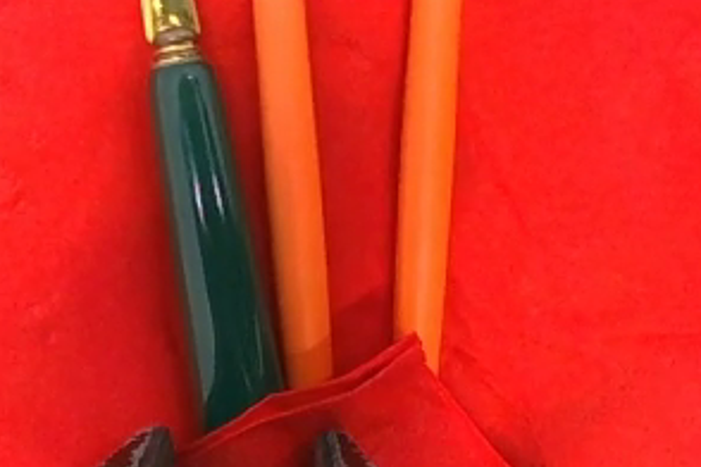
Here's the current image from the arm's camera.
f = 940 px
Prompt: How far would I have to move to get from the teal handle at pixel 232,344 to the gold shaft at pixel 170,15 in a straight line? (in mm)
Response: 49mm

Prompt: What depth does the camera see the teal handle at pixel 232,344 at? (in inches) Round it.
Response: 6in

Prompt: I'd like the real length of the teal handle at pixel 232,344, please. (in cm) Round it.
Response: 5cm

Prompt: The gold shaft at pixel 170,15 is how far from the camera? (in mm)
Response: 137mm

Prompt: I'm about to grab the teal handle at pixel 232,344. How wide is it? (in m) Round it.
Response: 0.01m

